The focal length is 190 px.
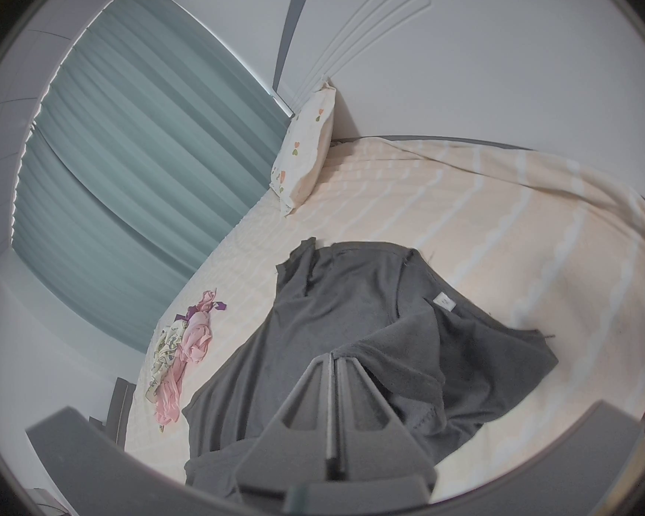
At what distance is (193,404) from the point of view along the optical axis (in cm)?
33.3

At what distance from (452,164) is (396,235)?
16.7cm

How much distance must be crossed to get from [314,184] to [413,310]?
52.1 cm

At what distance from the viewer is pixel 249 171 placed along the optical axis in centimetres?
137.2

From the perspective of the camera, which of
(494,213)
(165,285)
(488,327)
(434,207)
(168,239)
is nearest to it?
(488,327)

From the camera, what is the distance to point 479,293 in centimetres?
15.6

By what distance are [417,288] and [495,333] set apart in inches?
3.89

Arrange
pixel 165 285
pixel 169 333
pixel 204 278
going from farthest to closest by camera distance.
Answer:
pixel 165 285 > pixel 204 278 > pixel 169 333

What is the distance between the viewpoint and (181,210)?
1.31 metres

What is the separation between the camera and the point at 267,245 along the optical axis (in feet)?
1.88

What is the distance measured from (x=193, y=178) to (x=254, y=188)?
0.48m

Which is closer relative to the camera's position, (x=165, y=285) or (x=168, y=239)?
(x=168, y=239)

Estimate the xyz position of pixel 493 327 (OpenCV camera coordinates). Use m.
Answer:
(0.149, 0.062, 0.127)

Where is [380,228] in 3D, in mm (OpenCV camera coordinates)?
(98, -49, 314)

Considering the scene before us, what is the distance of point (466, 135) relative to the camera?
237mm

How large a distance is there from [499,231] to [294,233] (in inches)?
16.97

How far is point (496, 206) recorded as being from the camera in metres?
0.19

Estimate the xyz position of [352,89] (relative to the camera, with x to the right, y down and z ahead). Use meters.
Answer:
(0.074, -0.428, 0.387)

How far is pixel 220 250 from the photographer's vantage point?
107.8 centimetres

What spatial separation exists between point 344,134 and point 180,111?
4.190 feet

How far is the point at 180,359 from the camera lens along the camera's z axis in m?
0.49

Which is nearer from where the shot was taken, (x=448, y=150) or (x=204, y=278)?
(x=448, y=150)

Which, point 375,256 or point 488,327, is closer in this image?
point 488,327
